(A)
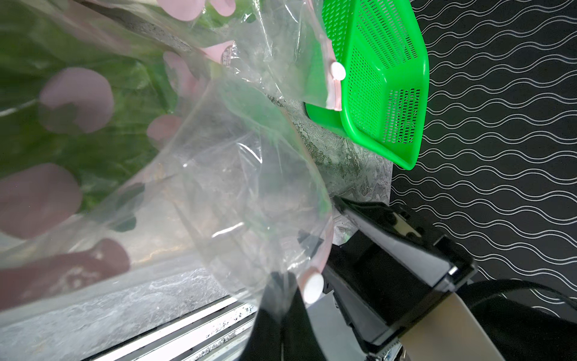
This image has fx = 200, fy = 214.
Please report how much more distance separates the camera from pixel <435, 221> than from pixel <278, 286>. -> About 52.9cm.
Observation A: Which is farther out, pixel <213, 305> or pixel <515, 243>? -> Pixel <515, 243>.
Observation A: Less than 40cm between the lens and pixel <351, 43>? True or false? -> True.
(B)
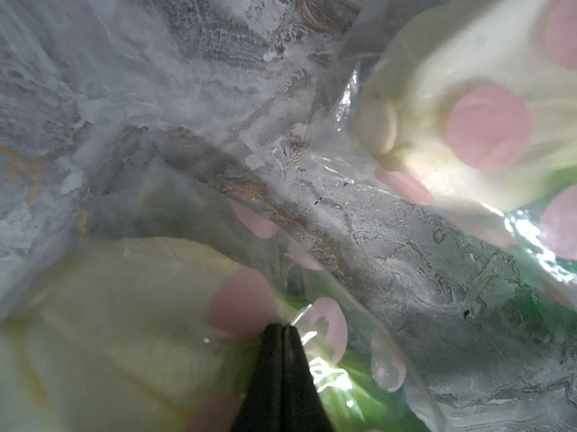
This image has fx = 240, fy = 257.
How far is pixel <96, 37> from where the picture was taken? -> About 9.6cm.
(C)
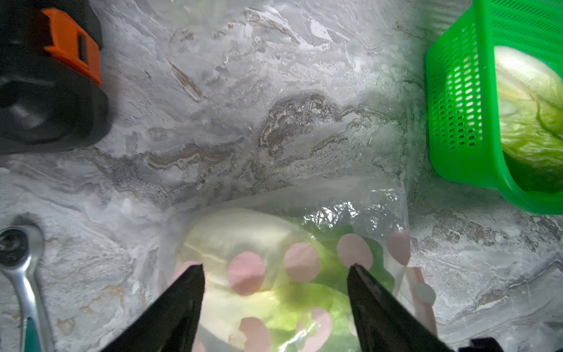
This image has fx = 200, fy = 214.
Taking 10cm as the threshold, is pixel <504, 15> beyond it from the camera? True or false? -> True.
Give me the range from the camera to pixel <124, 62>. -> About 21.1cm.
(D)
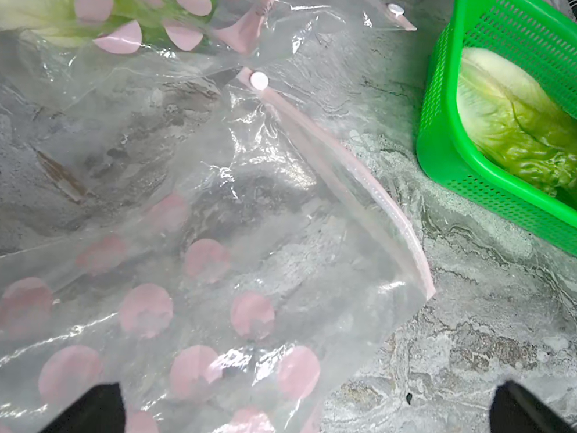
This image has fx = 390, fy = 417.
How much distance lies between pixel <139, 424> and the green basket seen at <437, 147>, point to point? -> About 33.4cm.
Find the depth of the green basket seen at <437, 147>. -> About 38.7cm.
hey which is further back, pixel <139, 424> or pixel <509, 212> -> Pixel <509, 212>.
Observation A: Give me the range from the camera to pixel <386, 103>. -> About 55.0cm.
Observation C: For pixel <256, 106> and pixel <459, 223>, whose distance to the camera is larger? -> Pixel <459, 223>.
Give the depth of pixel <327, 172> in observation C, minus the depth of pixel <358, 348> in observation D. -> -9.8cm.
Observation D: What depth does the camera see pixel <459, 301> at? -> About 40.2cm.
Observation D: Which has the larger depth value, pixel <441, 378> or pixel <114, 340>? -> Pixel <441, 378>.
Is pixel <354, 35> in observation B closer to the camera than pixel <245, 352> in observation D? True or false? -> True.
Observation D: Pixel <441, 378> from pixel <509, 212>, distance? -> About 18.3cm.
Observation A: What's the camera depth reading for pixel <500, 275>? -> About 50.4cm.
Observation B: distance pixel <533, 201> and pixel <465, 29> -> About 6.1cm.
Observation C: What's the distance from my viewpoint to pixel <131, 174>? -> About 20.3cm.
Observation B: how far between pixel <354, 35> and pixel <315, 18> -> About 2.5cm.
